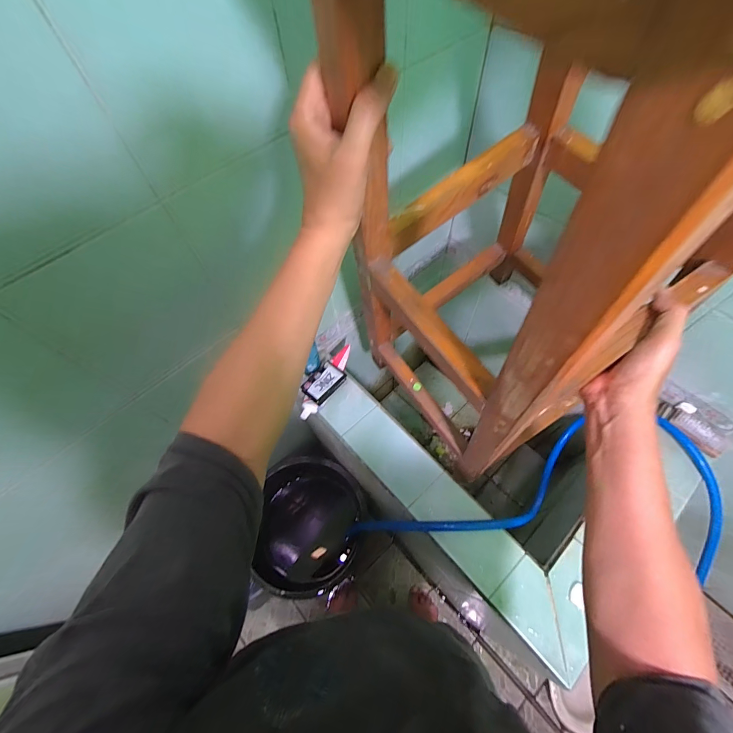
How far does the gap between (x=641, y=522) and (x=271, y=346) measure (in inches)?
14.61

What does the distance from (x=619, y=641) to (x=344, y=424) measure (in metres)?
0.573

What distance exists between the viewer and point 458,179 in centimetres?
44.5

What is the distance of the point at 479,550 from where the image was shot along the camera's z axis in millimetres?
672

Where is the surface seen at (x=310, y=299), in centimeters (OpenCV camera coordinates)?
(-5.0, -6.0, 32.3)

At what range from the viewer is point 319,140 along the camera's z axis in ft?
0.888

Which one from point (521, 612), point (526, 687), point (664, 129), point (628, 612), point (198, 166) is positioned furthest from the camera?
point (526, 687)

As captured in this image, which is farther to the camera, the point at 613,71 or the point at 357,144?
the point at 357,144

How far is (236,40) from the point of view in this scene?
14.83 inches

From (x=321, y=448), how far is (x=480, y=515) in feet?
2.057

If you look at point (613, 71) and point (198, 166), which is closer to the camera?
point (613, 71)

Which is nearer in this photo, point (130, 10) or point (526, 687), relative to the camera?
point (130, 10)

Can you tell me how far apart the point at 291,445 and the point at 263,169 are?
0.887 m

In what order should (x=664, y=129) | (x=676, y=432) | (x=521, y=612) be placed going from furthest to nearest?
(x=676, y=432), (x=521, y=612), (x=664, y=129)

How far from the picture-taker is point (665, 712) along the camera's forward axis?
0.261 m

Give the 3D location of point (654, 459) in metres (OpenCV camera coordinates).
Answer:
(0.272, 0.088, 0.341)

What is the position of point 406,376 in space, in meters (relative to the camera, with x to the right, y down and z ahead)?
(0.078, 0.020, 0.701)

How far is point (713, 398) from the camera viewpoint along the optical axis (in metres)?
0.706

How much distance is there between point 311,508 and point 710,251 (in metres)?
1.888

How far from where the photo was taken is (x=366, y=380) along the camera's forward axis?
4.122ft

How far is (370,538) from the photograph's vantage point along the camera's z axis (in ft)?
4.594

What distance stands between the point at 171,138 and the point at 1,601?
0.919 meters

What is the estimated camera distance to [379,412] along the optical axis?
81.0 cm
